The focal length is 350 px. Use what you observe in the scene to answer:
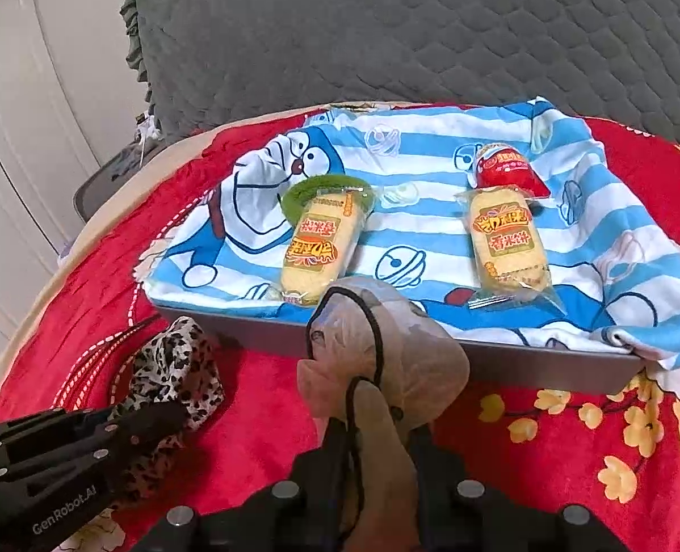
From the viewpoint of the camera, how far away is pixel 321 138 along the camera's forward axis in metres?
0.338

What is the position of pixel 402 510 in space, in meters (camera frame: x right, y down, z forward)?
(0.016, 0.066, 0.081)

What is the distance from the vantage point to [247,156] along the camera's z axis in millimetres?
320

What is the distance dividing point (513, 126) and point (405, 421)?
0.282 metres

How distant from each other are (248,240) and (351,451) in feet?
0.751

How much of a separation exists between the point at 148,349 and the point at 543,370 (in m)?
0.203

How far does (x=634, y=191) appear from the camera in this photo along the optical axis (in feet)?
0.738

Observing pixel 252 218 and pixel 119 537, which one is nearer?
pixel 119 537

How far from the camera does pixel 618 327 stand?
11.1 cm

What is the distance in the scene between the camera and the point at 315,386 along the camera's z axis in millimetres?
114

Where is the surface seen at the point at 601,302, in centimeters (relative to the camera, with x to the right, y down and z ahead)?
(14.2, 0.9, 15.1)

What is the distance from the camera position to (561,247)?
204mm

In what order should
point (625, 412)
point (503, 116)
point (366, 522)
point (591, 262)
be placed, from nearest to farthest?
point (366, 522) < point (625, 412) < point (591, 262) < point (503, 116)

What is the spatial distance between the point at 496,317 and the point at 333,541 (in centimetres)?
14.8

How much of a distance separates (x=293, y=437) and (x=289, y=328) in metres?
0.057

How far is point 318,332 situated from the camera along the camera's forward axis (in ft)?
0.420

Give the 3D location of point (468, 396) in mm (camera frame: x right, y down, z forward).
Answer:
(63, 59, 157)

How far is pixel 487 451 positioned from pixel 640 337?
86 millimetres

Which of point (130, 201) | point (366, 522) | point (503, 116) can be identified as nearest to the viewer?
point (366, 522)

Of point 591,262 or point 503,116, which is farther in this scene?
point 503,116

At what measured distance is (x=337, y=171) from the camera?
1.117 feet

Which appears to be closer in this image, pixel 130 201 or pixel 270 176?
pixel 270 176

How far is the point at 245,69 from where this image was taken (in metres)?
0.563
